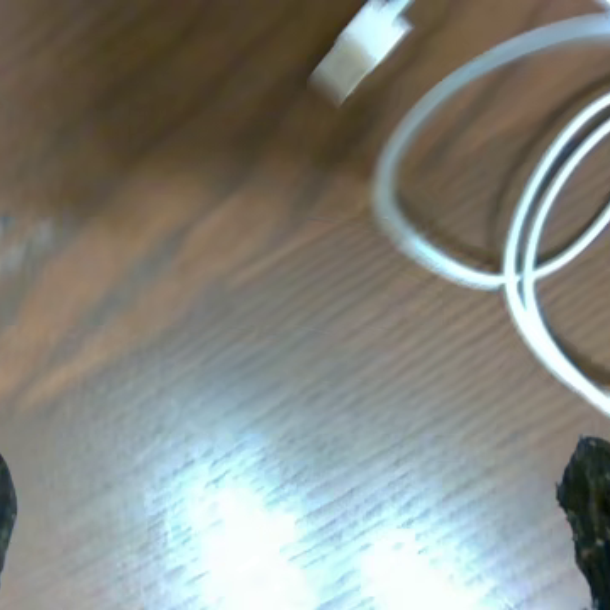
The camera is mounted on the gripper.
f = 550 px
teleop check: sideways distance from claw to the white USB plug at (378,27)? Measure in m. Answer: My estimate is 0.029 m right.
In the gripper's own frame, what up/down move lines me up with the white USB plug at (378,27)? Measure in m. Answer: Go 0.078 m up.
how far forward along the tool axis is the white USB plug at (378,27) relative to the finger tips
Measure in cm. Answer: 10.1 cm in the pointing direction.
